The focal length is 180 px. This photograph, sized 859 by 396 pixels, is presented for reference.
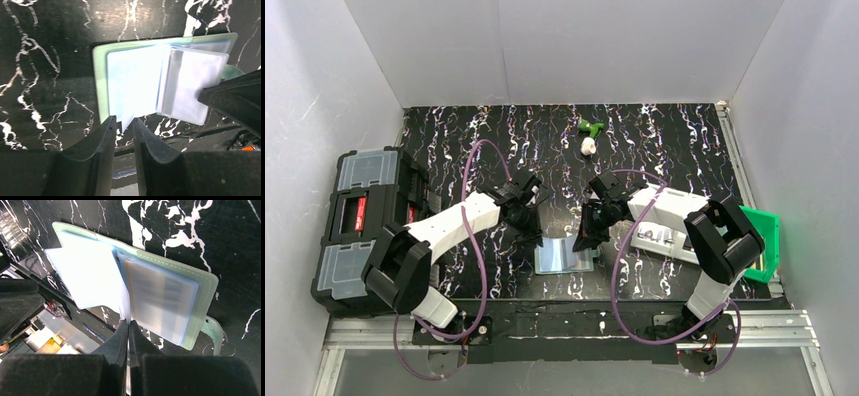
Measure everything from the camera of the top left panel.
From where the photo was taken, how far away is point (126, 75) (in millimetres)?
187

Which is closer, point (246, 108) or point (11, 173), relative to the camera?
point (11, 173)

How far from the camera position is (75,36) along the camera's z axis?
0.147 m

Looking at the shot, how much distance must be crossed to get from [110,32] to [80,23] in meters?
0.026

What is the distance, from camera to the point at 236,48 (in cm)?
21.5

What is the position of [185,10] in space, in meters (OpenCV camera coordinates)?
(0.050, -0.081, 0.163)

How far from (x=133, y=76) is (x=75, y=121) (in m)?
0.087

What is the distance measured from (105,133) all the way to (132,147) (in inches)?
7.85

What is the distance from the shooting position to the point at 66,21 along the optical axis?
137 millimetres

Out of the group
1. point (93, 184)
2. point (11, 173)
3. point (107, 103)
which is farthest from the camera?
point (107, 103)

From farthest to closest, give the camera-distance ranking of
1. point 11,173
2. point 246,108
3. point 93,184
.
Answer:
1. point 246,108
2. point 93,184
3. point 11,173

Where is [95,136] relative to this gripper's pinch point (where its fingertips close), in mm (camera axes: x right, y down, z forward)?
(-14, 3, -51)

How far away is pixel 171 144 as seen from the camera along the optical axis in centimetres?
32.9

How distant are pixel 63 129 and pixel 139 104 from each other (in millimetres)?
98

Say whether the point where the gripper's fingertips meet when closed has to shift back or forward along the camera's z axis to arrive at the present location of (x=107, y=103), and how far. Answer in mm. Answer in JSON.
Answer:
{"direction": "forward", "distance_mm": 55}

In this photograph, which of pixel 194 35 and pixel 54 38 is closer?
pixel 54 38

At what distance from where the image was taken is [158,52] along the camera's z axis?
0.600ft

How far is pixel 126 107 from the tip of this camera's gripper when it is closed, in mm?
69

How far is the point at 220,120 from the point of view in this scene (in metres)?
0.322

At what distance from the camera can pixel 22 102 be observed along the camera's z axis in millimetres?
170

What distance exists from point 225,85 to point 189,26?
2.64 inches

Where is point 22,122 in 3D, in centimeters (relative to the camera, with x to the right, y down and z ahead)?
(-11.7, 2.6, 18.6)

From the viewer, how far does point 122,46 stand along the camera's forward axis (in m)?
0.165

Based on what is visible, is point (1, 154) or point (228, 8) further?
point (228, 8)

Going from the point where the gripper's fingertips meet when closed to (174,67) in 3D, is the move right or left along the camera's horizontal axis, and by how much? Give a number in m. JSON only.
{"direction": "right", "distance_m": 0.054}

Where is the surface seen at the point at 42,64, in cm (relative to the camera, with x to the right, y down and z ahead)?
(-7.7, -3.0, 15.3)

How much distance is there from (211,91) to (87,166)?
0.167 meters
